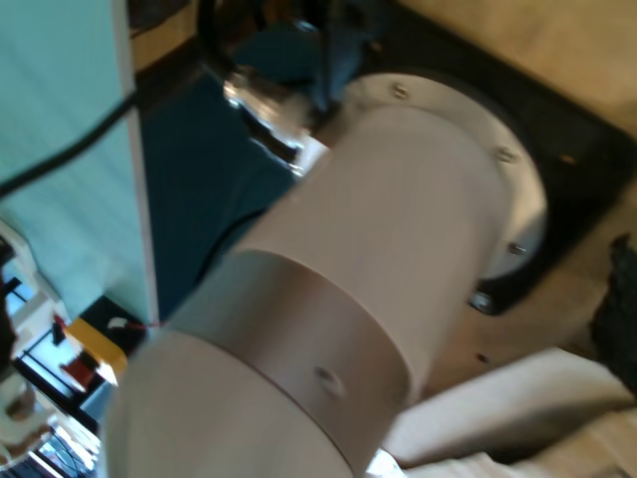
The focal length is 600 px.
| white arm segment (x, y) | [378, 280] |
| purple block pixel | not in frame |
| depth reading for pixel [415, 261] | 22.1 cm |
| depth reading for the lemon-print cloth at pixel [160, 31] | not visible |
